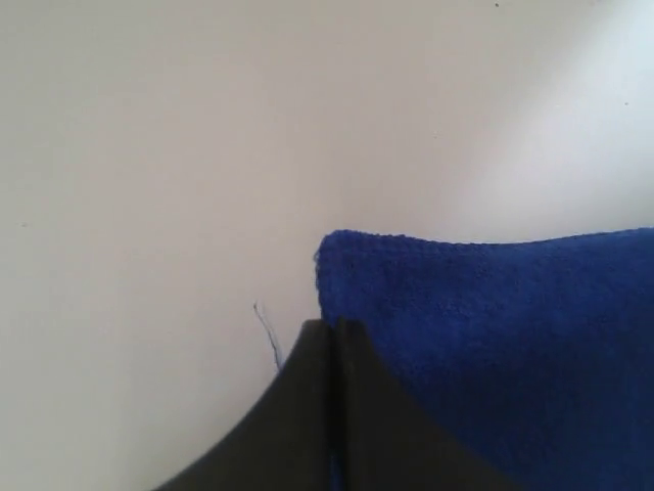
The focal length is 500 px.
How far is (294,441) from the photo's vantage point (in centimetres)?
7.0

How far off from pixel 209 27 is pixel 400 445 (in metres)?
0.240

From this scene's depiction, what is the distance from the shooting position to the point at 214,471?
0.204 ft

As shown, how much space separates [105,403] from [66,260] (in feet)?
0.185

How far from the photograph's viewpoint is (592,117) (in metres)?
0.271

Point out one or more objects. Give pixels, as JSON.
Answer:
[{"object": "towel", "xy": [500, 338]}]

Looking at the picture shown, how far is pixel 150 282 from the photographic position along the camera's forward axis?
0.630ft

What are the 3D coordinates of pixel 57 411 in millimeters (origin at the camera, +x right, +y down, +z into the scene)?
(-88, 62, 167)

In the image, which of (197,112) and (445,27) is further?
(445,27)

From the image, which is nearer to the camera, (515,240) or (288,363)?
(288,363)

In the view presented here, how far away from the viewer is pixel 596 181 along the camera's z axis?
0.249 meters

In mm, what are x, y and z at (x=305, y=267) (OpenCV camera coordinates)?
(-8, 18, 203)

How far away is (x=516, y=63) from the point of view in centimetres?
28.2

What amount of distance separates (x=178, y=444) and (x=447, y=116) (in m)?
0.188

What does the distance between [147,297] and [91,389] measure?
0.036 meters

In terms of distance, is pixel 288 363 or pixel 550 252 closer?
pixel 288 363

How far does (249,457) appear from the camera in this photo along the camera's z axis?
0.065 m

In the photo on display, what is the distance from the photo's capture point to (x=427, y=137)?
24.5 cm
